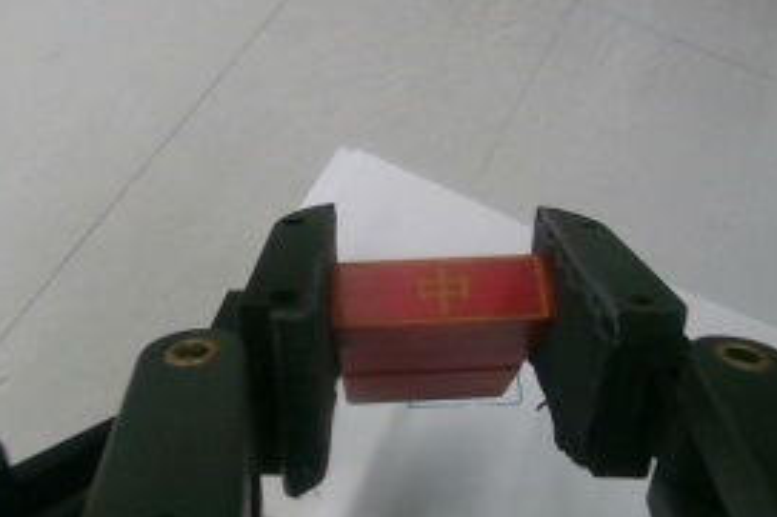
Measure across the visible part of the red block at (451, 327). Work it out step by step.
Actual size: about 3.2 cm
Edge pixels: (338, 334), (549, 322)
Apparent size = sqrt((549 - 338)^2 + (334 - 322)^2) = 211 px
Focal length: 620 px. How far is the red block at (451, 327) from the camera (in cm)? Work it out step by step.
Depth = focal length * actual size / apparent size = 620 * 3.2 / 211 = 9.4 cm
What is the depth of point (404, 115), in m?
0.201
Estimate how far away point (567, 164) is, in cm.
19.5
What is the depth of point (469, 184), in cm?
19.1
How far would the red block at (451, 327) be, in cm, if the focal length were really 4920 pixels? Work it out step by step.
Depth = focal length * actual size / apparent size = 4920 * 3.2 / 211 = 74.6 cm
